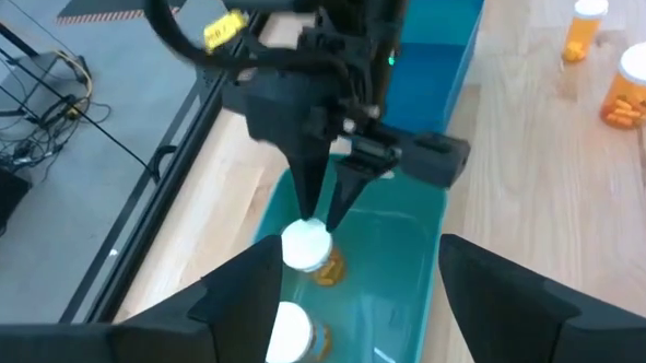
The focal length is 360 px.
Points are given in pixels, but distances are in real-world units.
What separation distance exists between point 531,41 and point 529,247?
0.846 feet

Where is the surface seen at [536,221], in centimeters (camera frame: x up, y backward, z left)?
(-3.5, -30.7, -18.9)

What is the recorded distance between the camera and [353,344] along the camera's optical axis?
30.0 cm

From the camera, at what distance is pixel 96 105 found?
228.2 centimetres

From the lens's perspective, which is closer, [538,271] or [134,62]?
[538,271]

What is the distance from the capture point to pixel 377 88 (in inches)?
8.79

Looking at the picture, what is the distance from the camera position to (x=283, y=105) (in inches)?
7.49

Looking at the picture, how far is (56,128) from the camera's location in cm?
229.2

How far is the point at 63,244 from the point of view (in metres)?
1.74

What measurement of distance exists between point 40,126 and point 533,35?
9.042 ft

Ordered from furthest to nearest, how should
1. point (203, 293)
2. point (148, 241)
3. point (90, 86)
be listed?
point (90, 86), point (148, 241), point (203, 293)

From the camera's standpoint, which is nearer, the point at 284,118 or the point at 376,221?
the point at 284,118

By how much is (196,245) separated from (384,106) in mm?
281

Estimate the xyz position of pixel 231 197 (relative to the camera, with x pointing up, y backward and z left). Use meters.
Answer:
(-0.019, -0.429, 0.110)

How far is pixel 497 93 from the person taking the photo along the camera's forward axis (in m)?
0.39

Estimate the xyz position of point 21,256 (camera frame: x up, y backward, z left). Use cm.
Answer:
(-37.8, -178.8, 151.9)

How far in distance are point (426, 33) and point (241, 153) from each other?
0.923ft

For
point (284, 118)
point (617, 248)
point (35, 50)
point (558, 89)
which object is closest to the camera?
point (284, 118)

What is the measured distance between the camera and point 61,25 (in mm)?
3077

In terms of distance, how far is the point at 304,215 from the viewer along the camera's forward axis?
0.29 meters

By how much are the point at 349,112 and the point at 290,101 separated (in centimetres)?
3.6

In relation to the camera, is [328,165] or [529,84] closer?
[328,165]

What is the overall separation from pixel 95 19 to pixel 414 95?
3.44 m
